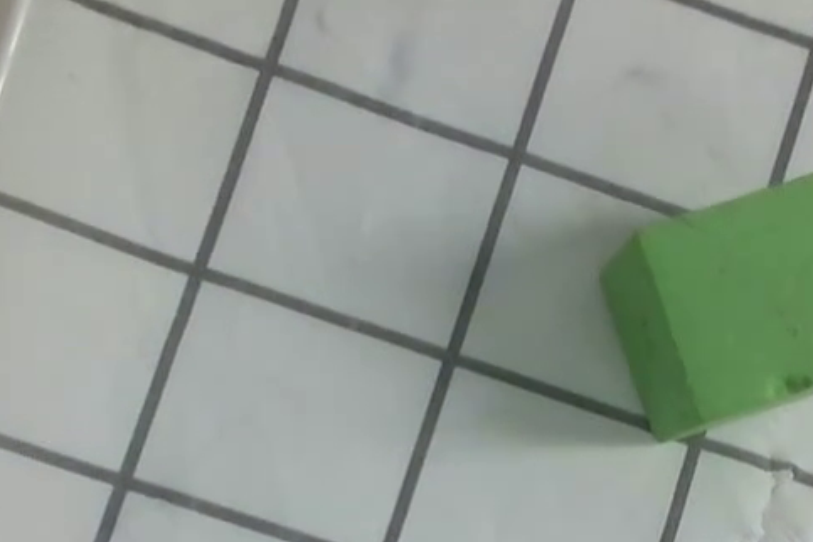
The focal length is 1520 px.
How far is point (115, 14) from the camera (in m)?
0.28
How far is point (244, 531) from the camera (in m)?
0.28
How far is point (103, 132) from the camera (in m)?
0.28
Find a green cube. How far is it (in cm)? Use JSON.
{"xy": [743, 305], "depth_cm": 25.3}
